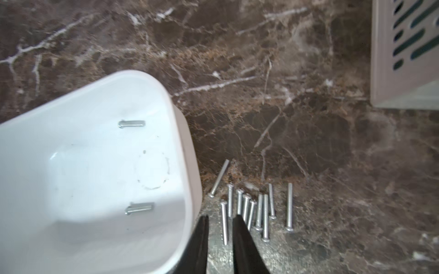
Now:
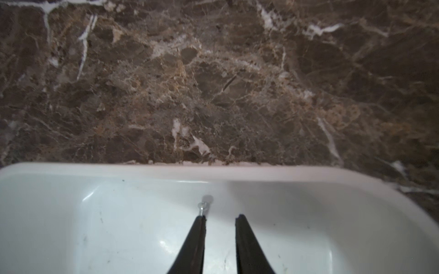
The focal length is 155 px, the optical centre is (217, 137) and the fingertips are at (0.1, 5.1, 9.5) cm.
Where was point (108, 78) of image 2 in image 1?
[53, 88]
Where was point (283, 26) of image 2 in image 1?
[144, 20]
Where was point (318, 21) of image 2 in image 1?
[160, 10]
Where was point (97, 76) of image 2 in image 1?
[47, 89]
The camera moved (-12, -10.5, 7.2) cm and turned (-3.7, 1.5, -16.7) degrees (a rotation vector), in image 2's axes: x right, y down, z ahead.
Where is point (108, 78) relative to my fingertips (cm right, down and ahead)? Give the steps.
Match in image 1: (53, 88)
Lens distortion: small
Without the rotation = (53, 88) rotated by (3.7, -1.5, 16.7) degrees = (62, 26)
Shift in y = 26 - 78 = -52 px
Pixels from centre = 26 - 137 = -111 px
Depth = (focal length · move down - pixels from centre · move ahead) / shift = (155 · (-10.5) - (-111) · 7.2) / (-52) = (-1627.5 - (-799.2)) / (-52) = -828.3 / (-52) = 15.9 cm
Right of the camera ≈ -11.3 cm
Down from the camera ≈ -5.7 cm
Offset = (right, down, depth) - fingertips = (-11.3, -5.7, 15.9) - (0.1, 5.1, 9.5) = (-11.4, -10.8, 6.4) cm
Between the fingers? no
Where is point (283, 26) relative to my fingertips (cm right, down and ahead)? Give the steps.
Match in image 1: (144, 20)
Lens distortion: small
Without the rotation = (144, 20) rotated by (3.7, -1.5, 16.7) degrees = (176, -16)
Shift in x = 176 - 283 = -107 px
Pixels from centre = 176 - 217 = -41 px
Depth = (focal length · move right - pixels from centre · move ahead) / shift = (155 · (-12) - (-41) · 7.2) / (-107) = (-1860 - (-295.2)) / (-107) = -1564.8 / (-107) = 14.6 cm
Right of the camera ≈ 6.2 cm
Down from the camera ≈ -9.8 cm
Offset = (right, down, depth) - fingertips = (6.2, -9.8, 14.6) - (0.1, 5.1, 9.5) = (6.1, -14.9, 5.1) cm
Between the fingers? no
